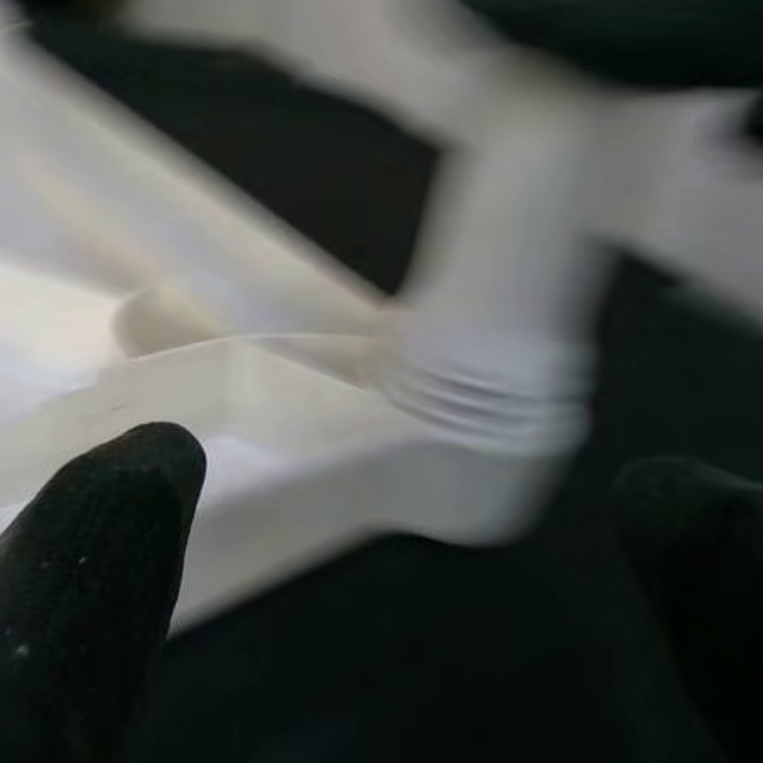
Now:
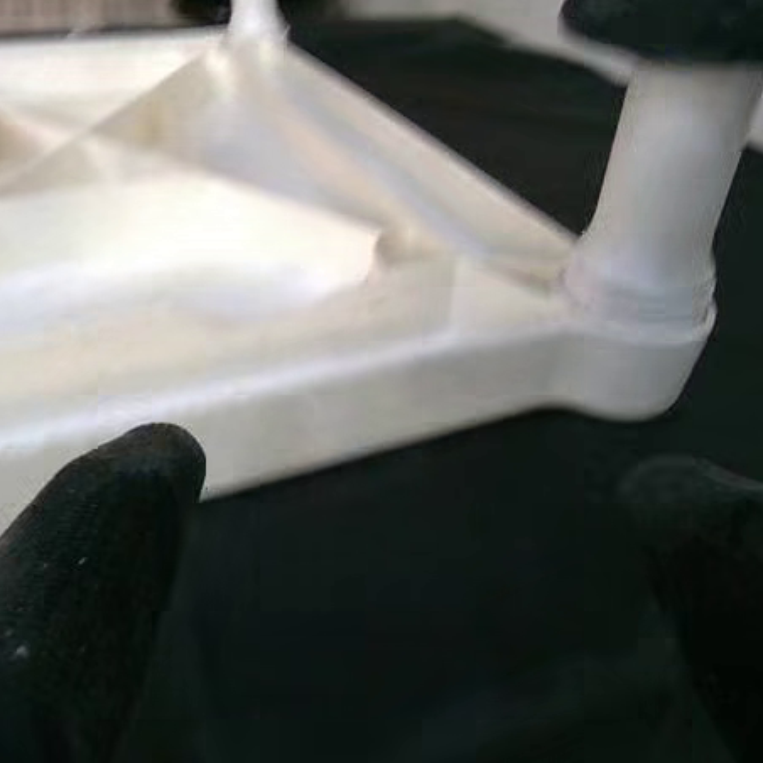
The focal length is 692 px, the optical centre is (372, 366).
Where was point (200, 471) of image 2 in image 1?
on the gripper
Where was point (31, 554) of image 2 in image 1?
on the gripper
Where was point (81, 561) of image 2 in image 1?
on the gripper
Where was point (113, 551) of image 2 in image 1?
on the gripper
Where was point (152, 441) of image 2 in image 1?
on the gripper
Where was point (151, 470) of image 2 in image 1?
on the gripper
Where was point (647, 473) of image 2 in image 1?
on the gripper
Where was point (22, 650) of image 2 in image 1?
on the gripper
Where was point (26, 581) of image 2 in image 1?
on the gripper
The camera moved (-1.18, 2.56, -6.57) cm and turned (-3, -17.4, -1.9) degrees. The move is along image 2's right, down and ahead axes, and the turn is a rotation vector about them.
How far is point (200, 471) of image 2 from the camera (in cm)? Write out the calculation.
In image 1: it moves with the camera, so can't triangulate
Depth by eye ≈ 9.7 cm
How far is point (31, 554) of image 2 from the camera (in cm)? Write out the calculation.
In image 1: it moves with the camera, so can't triangulate
Depth by eye ≈ 6.5 cm
